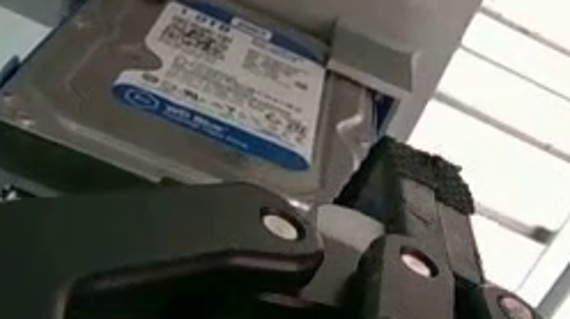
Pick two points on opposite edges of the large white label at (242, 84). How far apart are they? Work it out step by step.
Physical size ~ 5.8 cm
Edges: (145, 45), (317, 115)
Size in pixels = sqrt((317 - 145)**2 + (115 - 45)**2) = 186 px
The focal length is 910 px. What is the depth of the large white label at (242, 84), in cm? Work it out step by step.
Distance from the camera = focal length * physical size / size in pixels = 910 * 5.8 / 186 = 28.4 cm
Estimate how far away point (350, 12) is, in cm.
34.9
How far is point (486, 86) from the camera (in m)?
0.373
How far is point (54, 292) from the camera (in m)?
0.087
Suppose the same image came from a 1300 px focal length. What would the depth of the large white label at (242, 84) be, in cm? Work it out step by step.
Distance from the camera = focal length * physical size / size in pixels = 1300 * 5.8 / 186 = 40.5 cm
